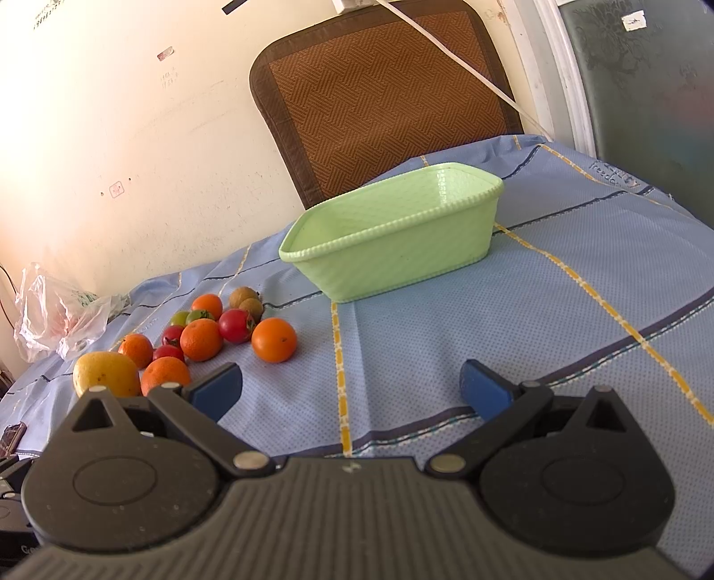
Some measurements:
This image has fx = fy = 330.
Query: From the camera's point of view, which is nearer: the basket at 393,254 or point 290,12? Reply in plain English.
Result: It's the basket at 393,254.
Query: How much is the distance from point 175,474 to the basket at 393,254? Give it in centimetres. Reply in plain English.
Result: Roughly 18.9 centimetres.
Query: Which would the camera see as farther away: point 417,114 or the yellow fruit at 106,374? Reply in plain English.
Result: Point 417,114 is the farther one.
